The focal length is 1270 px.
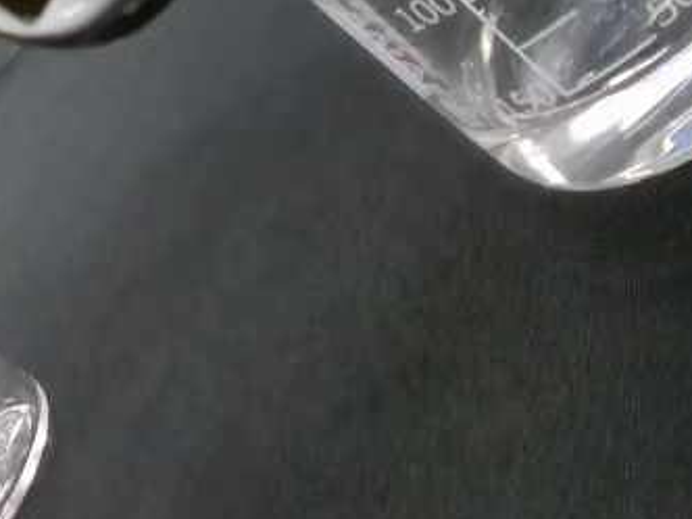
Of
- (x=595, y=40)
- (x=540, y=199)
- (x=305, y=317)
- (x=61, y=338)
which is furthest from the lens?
(x=61, y=338)

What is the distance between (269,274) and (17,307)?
13.0 centimetres

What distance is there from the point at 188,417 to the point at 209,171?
0.266 ft

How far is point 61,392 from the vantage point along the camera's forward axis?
277mm

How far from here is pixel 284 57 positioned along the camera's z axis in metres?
0.294

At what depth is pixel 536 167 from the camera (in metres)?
0.167

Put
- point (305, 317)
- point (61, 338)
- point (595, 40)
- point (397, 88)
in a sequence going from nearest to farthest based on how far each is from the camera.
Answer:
point (595, 40) → point (305, 317) → point (397, 88) → point (61, 338)

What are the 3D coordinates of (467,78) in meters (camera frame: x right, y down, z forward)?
(0.015, -0.022, 0.157)

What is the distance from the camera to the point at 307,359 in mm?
203

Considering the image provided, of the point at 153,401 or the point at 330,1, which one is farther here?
the point at 153,401

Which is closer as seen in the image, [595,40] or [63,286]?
[595,40]

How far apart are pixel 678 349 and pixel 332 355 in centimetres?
6.7

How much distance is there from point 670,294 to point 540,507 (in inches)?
1.13

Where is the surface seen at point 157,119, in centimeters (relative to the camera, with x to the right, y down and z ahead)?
(-5.1, -3.8, 34.3)

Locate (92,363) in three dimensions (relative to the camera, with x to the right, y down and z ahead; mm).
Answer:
(-55, 23, 274)

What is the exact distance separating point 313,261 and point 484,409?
68 mm

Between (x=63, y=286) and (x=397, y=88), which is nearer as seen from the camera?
(x=397, y=88)

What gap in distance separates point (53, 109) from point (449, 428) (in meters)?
0.310

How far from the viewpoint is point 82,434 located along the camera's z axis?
25.5 cm

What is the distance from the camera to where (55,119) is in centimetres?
43.4

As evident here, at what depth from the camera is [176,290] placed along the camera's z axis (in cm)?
26.1

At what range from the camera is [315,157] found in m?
0.248

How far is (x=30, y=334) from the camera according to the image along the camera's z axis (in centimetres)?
31.8
